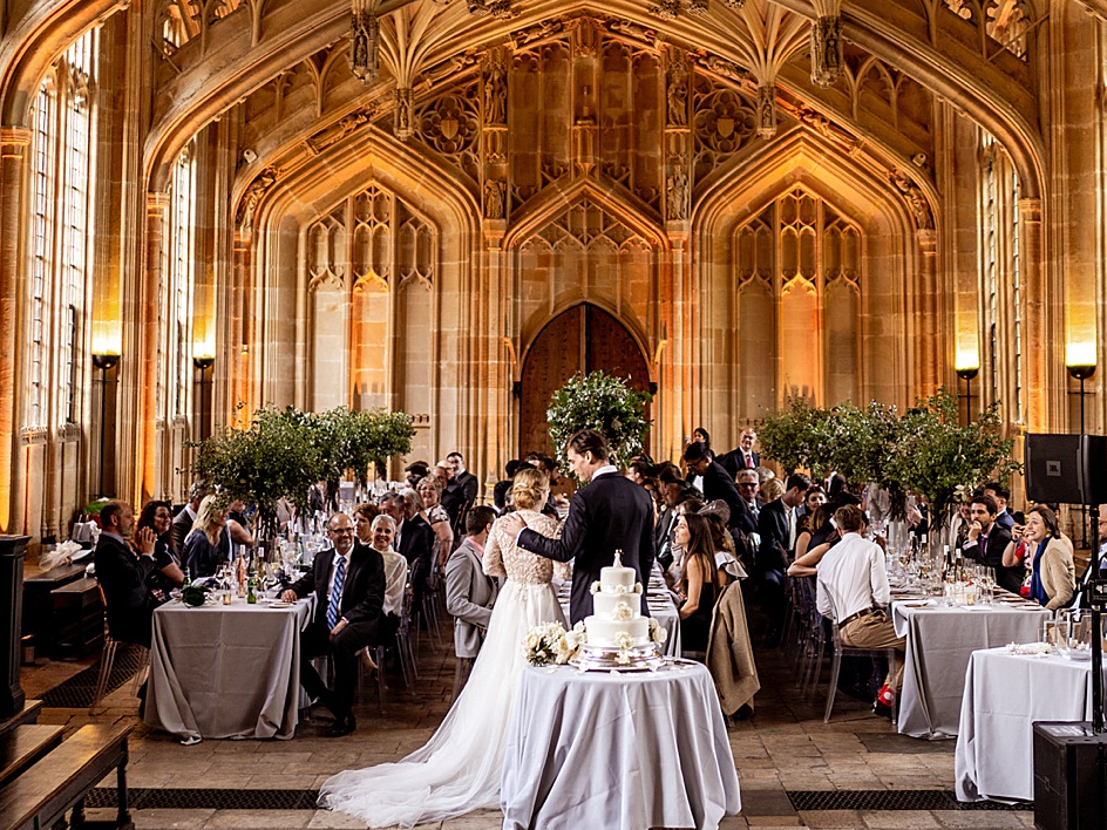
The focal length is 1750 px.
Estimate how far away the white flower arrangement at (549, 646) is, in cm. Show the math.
Endpoints: (522, 643), (581, 643)
Physical size ≈ 24.3 cm
Size in the image = 581 - 522 = 59 px
Depth = focal length × physical size / size in the image = 1750 × 24.3 / 59 = 720.8 cm
